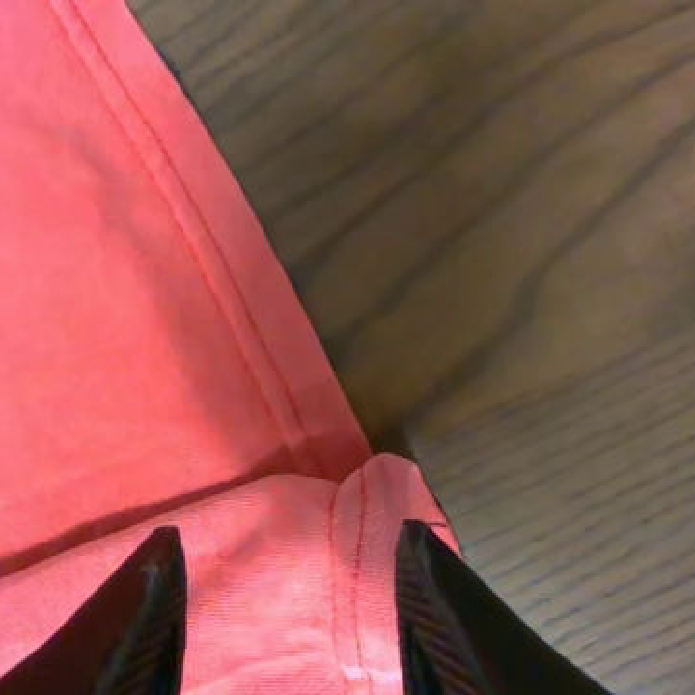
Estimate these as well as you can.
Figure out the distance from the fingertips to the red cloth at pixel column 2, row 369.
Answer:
0.101 m from the fingertips.
